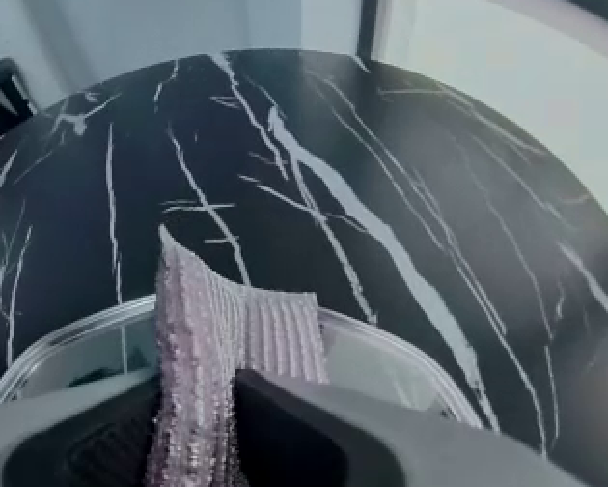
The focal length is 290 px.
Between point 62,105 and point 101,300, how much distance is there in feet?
1.117

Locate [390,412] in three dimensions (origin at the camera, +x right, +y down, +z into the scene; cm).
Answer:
(2.6, 4.6, 7.7)

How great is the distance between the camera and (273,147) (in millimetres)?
245

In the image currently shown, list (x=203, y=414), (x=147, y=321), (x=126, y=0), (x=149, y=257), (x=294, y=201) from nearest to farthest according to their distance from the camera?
(x=203, y=414), (x=147, y=321), (x=149, y=257), (x=294, y=201), (x=126, y=0)

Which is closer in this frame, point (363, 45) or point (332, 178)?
point (332, 178)

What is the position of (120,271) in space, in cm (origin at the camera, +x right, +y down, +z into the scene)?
(-11.9, 2.1, 16.5)

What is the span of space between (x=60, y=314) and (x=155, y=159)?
0.508 ft

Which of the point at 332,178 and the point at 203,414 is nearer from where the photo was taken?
the point at 203,414

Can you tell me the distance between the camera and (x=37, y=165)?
0.706 feet

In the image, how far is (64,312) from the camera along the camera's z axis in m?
0.142

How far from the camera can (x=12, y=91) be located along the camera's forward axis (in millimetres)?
403

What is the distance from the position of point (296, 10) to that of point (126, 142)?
11.29 inches

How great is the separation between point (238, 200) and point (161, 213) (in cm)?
5.9

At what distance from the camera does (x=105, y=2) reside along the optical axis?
1.340ft

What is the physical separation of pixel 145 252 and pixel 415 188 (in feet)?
0.678

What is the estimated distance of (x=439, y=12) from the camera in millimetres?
502

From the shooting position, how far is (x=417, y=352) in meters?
0.161

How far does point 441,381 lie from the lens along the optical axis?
15.4cm

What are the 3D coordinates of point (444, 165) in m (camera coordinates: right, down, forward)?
(0.123, -0.064, 0.248)

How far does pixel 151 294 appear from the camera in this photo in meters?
0.159

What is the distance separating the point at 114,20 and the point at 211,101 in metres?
0.479

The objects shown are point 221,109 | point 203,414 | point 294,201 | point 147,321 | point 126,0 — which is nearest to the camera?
point 203,414
